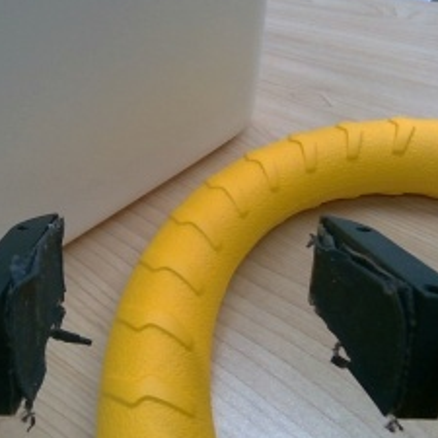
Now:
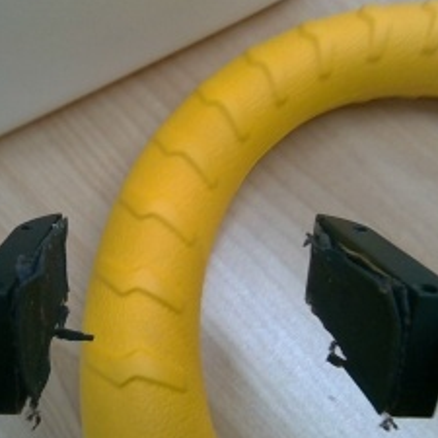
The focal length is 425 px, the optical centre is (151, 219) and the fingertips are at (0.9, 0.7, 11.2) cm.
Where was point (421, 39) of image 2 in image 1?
[390, 143]
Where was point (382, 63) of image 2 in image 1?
[359, 161]
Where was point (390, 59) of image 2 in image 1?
[365, 158]
